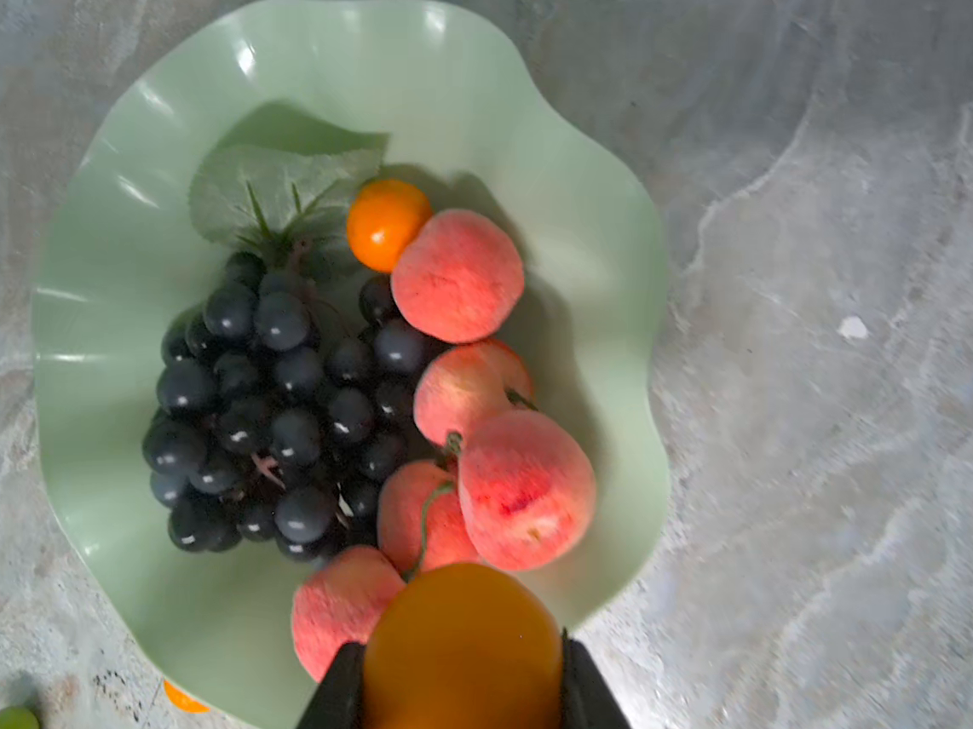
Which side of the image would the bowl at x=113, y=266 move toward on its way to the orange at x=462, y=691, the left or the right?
right
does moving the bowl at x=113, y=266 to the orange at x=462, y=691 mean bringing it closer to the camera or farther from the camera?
closer
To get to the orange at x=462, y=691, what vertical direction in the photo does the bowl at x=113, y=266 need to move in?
down
